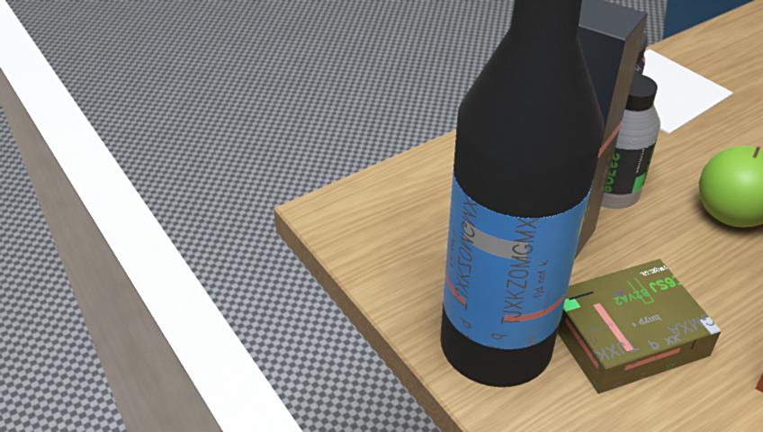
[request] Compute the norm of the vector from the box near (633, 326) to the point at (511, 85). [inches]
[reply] 8.5 inches
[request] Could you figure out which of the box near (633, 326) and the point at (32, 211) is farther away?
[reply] the point at (32, 211)
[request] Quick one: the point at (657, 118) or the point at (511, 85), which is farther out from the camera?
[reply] the point at (657, 118)
